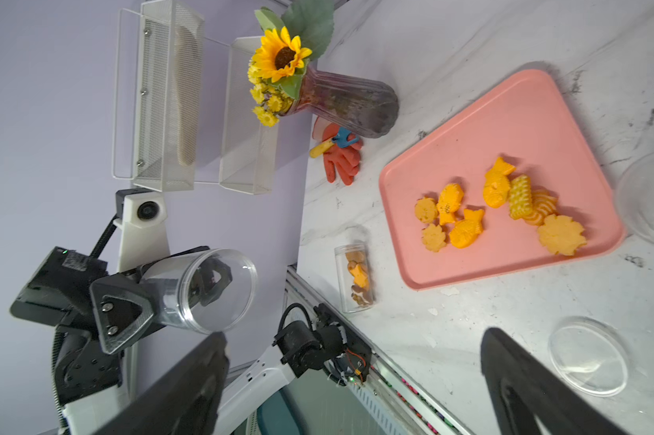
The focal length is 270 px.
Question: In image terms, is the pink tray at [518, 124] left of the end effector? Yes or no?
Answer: No

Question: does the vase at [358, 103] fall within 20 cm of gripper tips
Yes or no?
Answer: No

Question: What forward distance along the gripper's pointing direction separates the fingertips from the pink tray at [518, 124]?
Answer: Around 284 mm forward.

